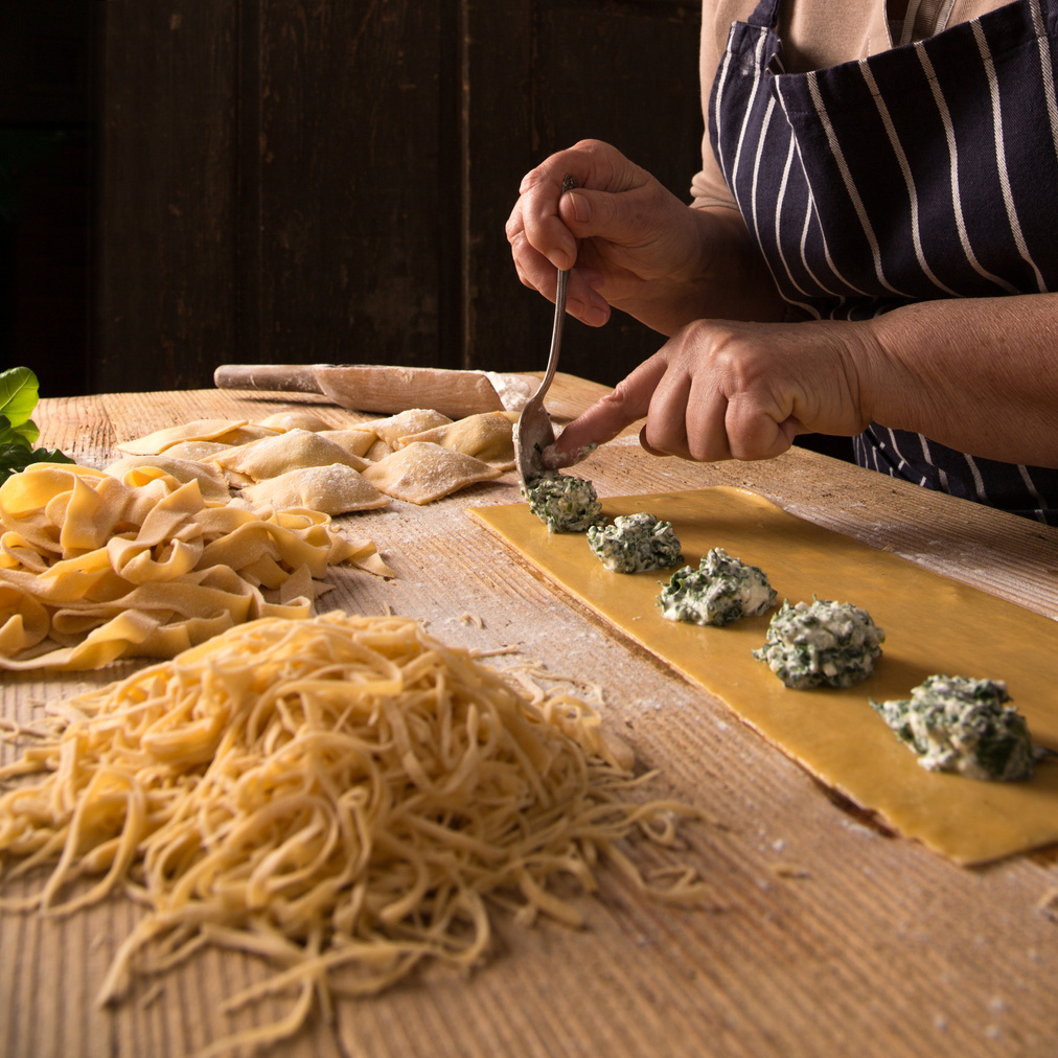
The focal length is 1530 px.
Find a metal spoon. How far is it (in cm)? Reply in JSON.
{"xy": [533, 410], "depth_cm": 81.8}
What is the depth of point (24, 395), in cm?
80.3
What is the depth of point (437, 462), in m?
0.86
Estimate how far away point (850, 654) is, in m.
0.62
